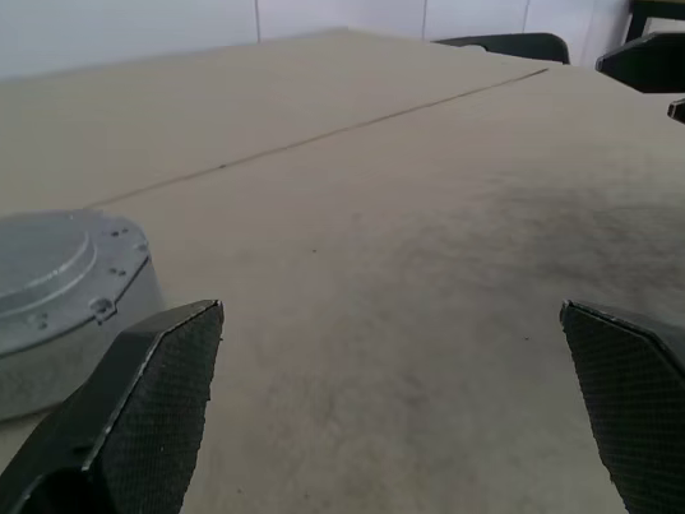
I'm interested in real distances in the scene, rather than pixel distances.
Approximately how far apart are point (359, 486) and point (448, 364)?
0.061 m

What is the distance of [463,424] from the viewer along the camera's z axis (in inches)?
6.39

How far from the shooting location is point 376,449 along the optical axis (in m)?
0.154

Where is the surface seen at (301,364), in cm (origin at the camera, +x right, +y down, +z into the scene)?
(-1.5, 4.0, 18.6)

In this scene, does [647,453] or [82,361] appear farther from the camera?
[82,361]

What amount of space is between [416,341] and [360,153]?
0.212 m

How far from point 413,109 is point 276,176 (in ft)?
0.677

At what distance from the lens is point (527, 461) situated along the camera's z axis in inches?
5.93

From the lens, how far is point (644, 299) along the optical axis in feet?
0.736

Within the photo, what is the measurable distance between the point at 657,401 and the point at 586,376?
0.074ft

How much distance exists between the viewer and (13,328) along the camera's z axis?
0.161 meters

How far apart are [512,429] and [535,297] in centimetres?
7.9

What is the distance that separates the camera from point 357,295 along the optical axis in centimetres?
22.2

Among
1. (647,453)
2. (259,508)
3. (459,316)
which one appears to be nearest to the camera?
(647,453)

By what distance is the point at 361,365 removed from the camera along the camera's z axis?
0.608 feet

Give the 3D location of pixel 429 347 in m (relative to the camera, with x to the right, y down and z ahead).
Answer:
(0.034, 0.035, 0.194)

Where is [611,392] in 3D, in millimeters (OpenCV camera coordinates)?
(46, 23, 83)

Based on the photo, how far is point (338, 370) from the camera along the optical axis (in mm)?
183

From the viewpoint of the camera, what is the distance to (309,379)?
0.586ft

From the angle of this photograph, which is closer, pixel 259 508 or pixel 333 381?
pixel 259 508

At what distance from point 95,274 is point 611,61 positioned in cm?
25.0

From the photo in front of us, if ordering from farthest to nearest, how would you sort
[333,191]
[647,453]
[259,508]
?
1. [333,191]
2. [259,508]
3. [647,453]

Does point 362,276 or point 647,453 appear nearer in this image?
point 647,453
